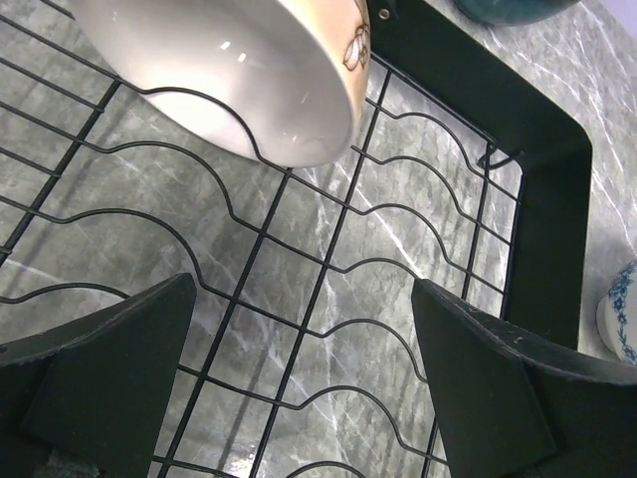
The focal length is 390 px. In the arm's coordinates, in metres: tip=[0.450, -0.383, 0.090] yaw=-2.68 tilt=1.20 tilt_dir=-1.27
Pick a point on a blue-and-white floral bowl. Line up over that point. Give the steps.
Blue-and-white floral bowl: at (618, 308)
Going straight down, the gripper lands at: (259, 306)
Offset right in the picture ≈ 0.258 m
Offset up in the picture ≈ 0.011 m
Picture right, in the arm's axes = (cos(yaw), sin(yaw)) = (cos(-2.68), sin(-2.68)) = (-0.895, -0.445)
Picture up, in the arm's axes = (-sin(yaw), cos(yaw)) = (0.445, -0.895)
Move = offset right × picture right + offset up × picture up = 0.258 × (-0.895, -0.445) + 0.011 × (0.445, -0.895) = (-0.226, -0.125) m
New position = tip + move = (0.450, -0.383) + (-0.226, -0.125) = (0.224, -0.508) m
Length of the move = √((-0.226)² + (-0.125)²) = 0.258 m
Lined up already (within 0.02 m)? 0.258 ≥ 0.02, so no
